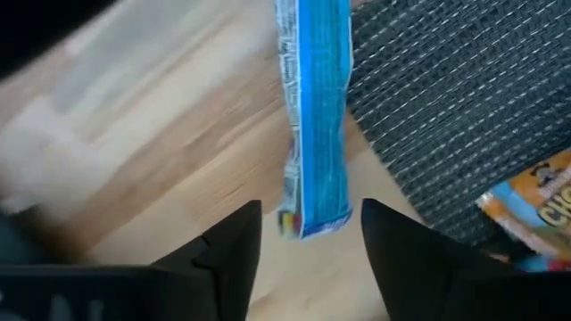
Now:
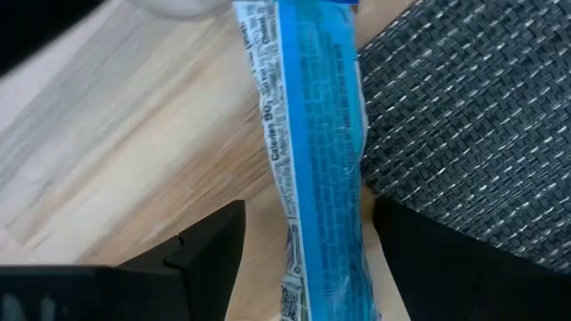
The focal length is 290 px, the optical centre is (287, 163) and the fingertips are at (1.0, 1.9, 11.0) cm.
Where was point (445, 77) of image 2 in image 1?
[413, 34]
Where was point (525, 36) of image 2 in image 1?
[473, 8]
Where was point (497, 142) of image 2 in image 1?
[446, 86]
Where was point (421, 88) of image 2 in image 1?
[396, 42]
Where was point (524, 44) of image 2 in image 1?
[471, 13]
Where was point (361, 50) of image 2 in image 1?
[355, 9]
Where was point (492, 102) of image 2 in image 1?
[445, 56]
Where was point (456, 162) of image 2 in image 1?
[415, 99]
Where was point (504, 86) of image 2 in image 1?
[455, 44]
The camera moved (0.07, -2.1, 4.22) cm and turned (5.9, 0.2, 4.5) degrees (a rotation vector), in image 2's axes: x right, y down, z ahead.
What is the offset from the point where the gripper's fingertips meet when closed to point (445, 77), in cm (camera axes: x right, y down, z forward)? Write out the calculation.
Match in image 1: (413, 34)
Lens distortion: small
With the camera's turn undone = (413, 34) rotated by (-5.9, -0.2, -4.5) degrees = (398, 60)
Shift in x = 398 − 445 = -47 px
Pixels from centre = 398 − 287 = 111 px
Depth = (focal length × move right − pixels from centre × move ahead) ÷ shift = (290 × 0.07 − 111 × 4.22) ÷ (-47) = (20.3 − 468.42) ÷ (-47) = -448.12 ÷ (-47) = 9.5 cm
Right of the camera = (x − centre x) × depth ÷ focal length = (445 − 287) × 9.5 ÷ 290 = 5.2 cm
Down from the camera = (y − centre y) × depth ÷ focal length = (77 − 163) × 9.5 ÷ 290 = -2.8 cm
Offset = (right, down, depth) − fingertips = (5.2, -2.8, 9.5) − (1.0, 1.9, 11.0) = (4.2, -4.7, -1.5) cm
Would the fingertips close on that exact spot? no
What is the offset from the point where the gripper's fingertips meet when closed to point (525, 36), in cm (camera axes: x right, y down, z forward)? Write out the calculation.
Match in image 1: (473, 8)
Lens distortion: small
With the camera's turn undone = (473, 8) rotated by (-5.9, -0.2, -4.5) degrees = (451, 32)
Shift in x = 451 − 525 = -74 px
Pixels from centre = 451 − 287 = 164 px
Depth = (focal length × move right − pixels from centre × move ahead) ÷ shift = (290 × 0.07 − 164 × 4.22) ÷ (-74) = (20.3 − 692.08) ÷ (-74) = -671.78 ÷ (-74) = 9.1 cm
Right of the camera ≈ 7.6 cm
Down from the camera ≈ -4.0 cm
Offset = (right, down, depth) − fingertips = (7.6, -4.0, 9.1) − (1.0, 1.9, 11.0) = (6.6, -5.9, -1.9) cm
Would the fingertips close on that exact spot? no
